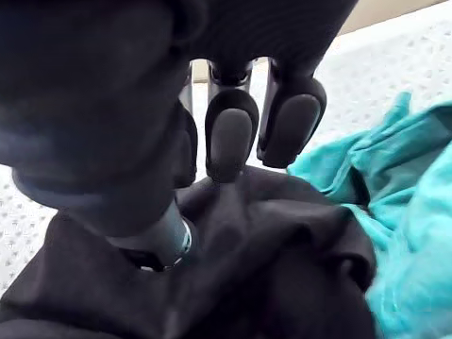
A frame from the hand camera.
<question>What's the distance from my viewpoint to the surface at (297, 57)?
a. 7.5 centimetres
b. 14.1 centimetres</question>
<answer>a.</answer>
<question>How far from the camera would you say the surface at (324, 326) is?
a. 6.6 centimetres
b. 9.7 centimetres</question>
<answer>b.</answer>
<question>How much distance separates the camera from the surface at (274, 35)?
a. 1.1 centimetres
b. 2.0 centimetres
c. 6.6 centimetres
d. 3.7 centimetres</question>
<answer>c.</answer>
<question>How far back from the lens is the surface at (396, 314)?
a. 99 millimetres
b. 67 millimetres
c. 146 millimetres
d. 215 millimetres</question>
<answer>a.</answer>
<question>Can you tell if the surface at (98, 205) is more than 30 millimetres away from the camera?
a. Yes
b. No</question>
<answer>a.</answer>
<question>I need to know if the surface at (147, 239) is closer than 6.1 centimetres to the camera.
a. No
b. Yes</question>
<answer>a.</answer>
